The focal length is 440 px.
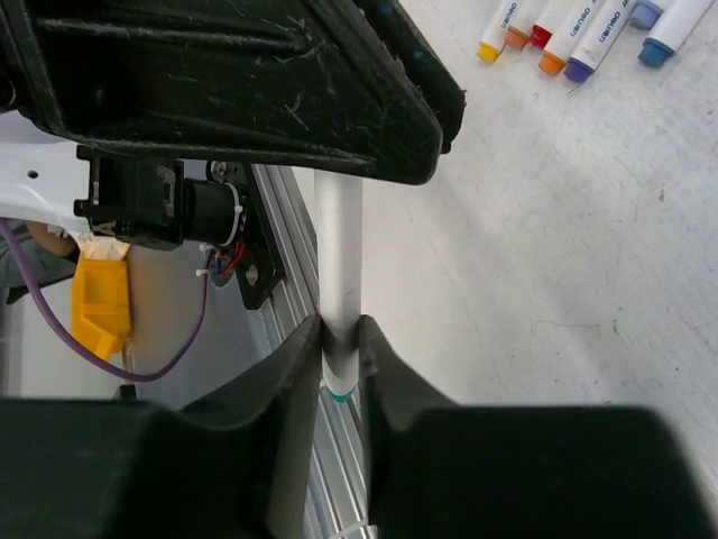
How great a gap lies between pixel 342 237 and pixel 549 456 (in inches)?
3.84

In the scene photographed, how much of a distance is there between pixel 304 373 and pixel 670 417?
15.9 centimetres

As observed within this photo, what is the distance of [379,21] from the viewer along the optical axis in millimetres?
94

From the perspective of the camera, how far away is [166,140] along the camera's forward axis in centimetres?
9.5

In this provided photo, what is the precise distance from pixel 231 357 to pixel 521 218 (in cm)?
35.7

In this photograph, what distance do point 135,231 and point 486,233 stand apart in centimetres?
29.0

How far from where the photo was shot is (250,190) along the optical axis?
1.480 ft

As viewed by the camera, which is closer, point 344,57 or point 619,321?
point 344,57

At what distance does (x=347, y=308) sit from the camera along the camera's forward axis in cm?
13.5

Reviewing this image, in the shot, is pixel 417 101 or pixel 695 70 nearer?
pixel 417 101

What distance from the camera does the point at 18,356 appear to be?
1638 mm

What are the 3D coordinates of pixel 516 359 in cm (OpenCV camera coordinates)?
(8.1, 4.3, 22.4)

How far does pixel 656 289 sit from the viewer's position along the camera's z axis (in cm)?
17.9

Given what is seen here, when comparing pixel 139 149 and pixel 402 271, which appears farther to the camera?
pixel 402 271

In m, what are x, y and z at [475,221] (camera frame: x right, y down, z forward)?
(0.065, -0.031, 0.248)

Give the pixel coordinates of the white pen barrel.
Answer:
[339,240]

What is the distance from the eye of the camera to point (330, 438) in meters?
0.343

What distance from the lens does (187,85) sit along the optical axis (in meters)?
0.094
